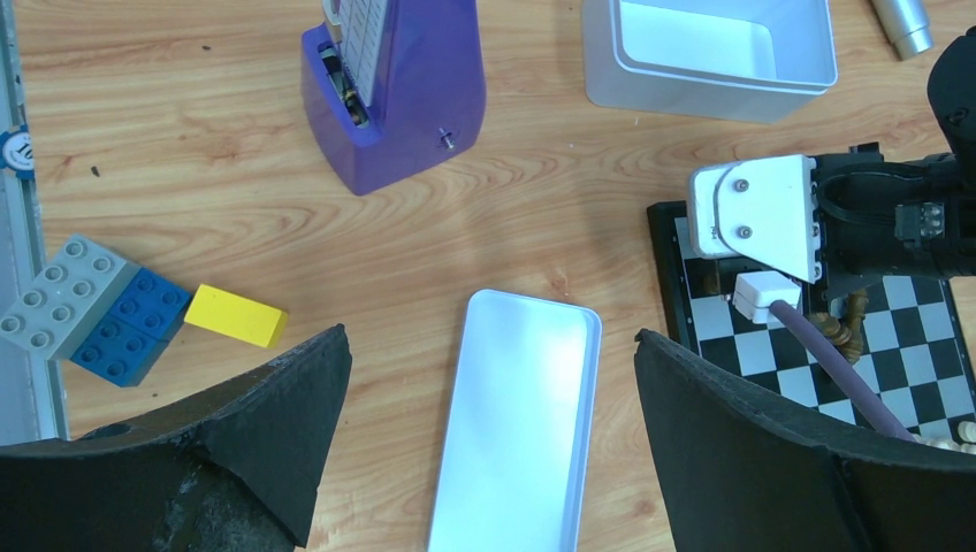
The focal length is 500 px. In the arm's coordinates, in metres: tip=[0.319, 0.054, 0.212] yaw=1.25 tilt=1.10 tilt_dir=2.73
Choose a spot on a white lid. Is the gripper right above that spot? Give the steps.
White lid: pixel (518, 426)
Spot straight below the gripper: (438, 362)
Gap right in the picture ≈ 0.057 m
Gap up in the picture ≈ -0.042 m
Picture right, in the arm's axes = (cos(yaw), sin(yaw)) = (cos(1.25), sin(1.25)) = (0.315, 0.949)
Picture up, in the arm's axes = (-sin(yaw), cos(yaw)) = (-0.949, 0.315)
Move = gap right × picture right + gap up × picture up = 0.057 × (0.315, 0.949) + (-0.042) × (-0.949, 0.315) = (0.058, 0.041) m
Target = tip + move = (0.319, 0.054) + (0.058, 0.041) = (0.377, 0.095) m
Length of the move = √(0.058² + 0.041²) = 0.071 m
Lined up (within 0.02 m)? 0.071 ≥ 0.02, so no
